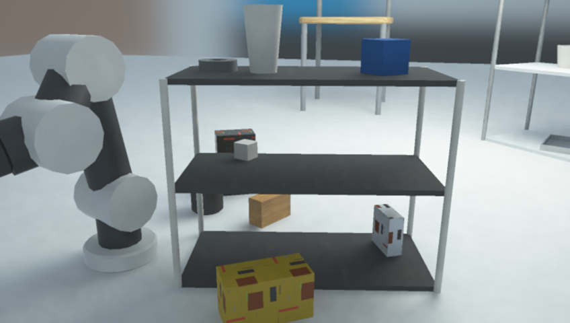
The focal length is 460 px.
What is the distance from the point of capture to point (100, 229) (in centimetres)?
86.5

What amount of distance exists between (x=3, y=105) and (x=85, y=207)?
2039 mm

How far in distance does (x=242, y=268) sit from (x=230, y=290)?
0.182 feet

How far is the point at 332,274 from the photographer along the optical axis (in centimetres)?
83.4

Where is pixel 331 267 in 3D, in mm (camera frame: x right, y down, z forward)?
(87, 197, 858)

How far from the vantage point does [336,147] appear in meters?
1.70

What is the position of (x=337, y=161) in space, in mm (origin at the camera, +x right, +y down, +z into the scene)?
(101, 1, 895)

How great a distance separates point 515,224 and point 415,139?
353 mm

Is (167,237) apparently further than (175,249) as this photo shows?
Yes

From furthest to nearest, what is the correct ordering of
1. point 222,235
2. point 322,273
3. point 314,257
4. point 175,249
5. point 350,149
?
point 350,149
point 222,235
point 314,257
point 322,273
point 175,249

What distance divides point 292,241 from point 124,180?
14.04 inches

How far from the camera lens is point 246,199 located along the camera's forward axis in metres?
1.21

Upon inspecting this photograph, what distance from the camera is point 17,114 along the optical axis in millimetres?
677

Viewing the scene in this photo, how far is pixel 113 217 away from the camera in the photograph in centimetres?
81.8

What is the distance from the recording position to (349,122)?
2.12m

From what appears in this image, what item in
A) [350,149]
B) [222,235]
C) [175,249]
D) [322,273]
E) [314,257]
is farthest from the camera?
[350,149]

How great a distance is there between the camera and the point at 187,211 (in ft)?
3.71

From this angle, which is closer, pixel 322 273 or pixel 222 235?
pixel 322 273

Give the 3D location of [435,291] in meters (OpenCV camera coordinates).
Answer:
(0.259, 0.224, 0.796)

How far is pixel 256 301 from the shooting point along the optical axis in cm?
68.8

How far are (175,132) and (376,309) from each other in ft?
4.47

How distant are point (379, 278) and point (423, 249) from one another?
0.17 meters
